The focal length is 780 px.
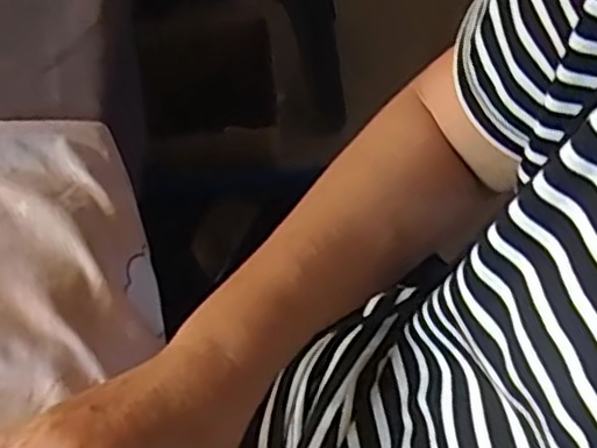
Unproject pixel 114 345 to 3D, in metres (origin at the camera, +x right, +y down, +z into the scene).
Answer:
(-0.111, 0.073, 0.468)

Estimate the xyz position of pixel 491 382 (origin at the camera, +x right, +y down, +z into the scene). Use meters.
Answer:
(0.078, 0.064, 0.324)

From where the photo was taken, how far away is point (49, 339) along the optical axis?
452 mm

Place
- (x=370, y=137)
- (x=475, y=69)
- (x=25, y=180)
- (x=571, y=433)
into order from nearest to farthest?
1. (x=571, y=433)
2. (x=475, y=69)
3. (x=370, y=137)
4. (x=25, y=180)

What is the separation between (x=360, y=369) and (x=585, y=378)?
0.209 m

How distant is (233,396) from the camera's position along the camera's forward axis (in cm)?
34.4

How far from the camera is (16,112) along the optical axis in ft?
1.823

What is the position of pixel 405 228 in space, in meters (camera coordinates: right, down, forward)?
(0.057, 0.002, 0.418)

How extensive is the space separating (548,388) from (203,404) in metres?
0.141

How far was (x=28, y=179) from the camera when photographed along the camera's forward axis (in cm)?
53.2

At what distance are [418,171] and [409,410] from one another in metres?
0.124

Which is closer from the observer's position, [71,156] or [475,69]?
[475,69]

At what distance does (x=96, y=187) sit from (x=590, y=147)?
373 mm

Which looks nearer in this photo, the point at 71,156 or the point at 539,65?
the point at 539,65

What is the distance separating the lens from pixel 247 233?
2.791ft

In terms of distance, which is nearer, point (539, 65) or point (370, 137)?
point (539, 65)

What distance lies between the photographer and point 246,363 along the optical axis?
1.150 feet

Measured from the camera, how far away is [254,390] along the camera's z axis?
13.89 inches

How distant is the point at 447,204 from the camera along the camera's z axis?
1.423 ft

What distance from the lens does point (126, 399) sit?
33.2 centimetres

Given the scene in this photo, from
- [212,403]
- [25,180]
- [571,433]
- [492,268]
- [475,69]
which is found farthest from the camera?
[25,180]

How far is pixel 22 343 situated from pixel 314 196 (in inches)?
7.52

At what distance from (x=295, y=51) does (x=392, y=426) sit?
2.779ft
